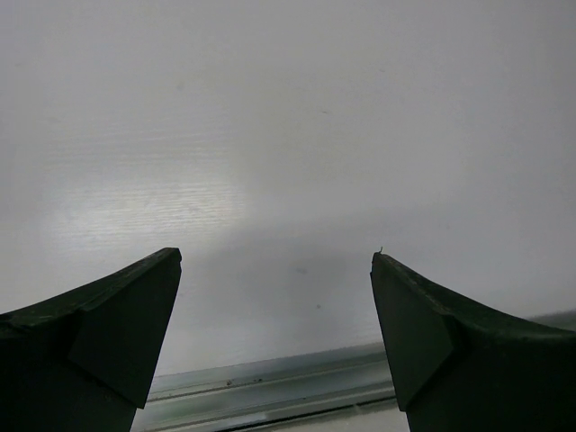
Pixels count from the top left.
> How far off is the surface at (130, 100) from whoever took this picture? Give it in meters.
About 0.327 meters
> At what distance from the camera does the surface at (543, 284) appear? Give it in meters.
About 0.390 meters
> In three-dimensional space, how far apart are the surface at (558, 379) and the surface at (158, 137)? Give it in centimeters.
About 33.8 centimeters
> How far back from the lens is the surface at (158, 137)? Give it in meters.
About 0.330 meters
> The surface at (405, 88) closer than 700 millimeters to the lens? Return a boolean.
True
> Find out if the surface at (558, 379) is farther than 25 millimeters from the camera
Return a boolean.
True
